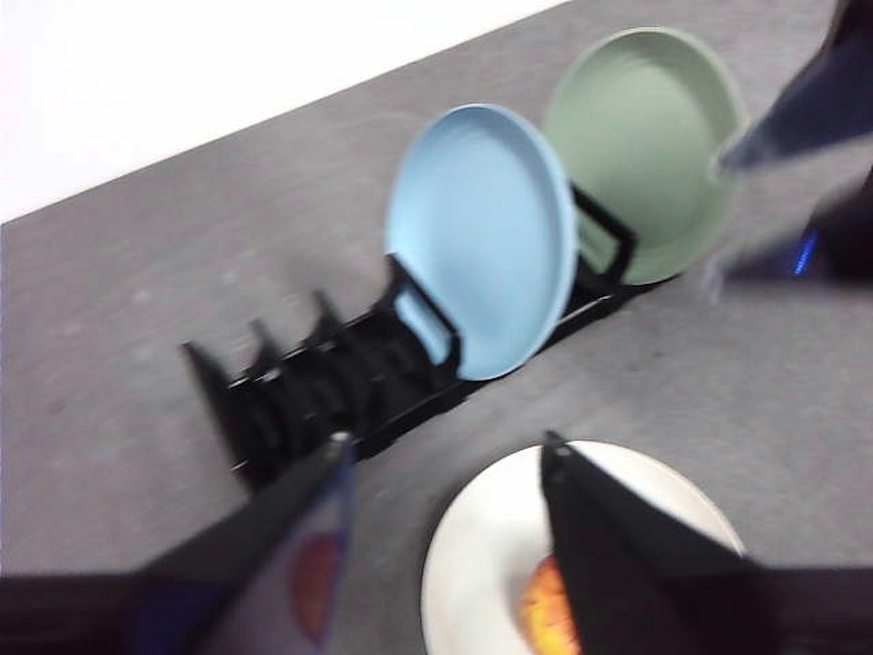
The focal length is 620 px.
Would the green plate go between two walls 0.065 m apart? -> No
Based on this photo, what's the distance between the green plate at (x=641, y=137) and the rack at (x=302, y=396)? Roughly is fine. Tell me briefly. -> I get 0.35 m.
distance from camera to the apple? Roughly is fine. Tell me briefly. -> Close to 0.34 m.
